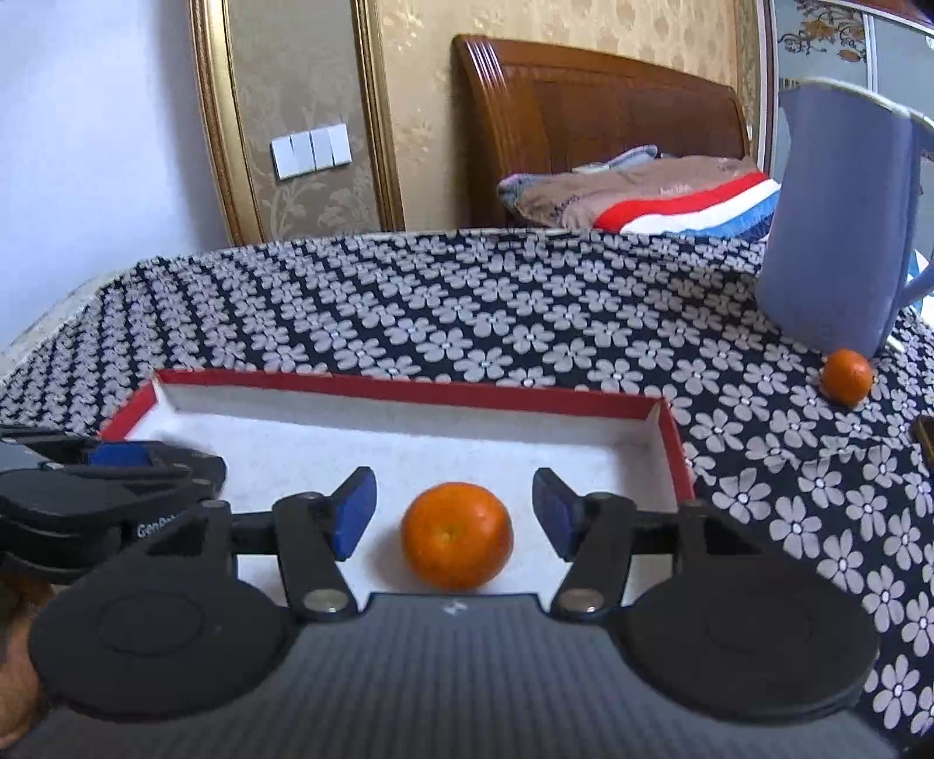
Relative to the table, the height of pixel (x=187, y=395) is 2 cm.
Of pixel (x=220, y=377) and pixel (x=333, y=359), pixel (x=333, y=359) is lower.
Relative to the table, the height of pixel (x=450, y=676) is 12 cm.
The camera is 17 cm above the table.
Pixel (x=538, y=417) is 2 cm above the table.
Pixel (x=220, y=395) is 2 cm above the table.
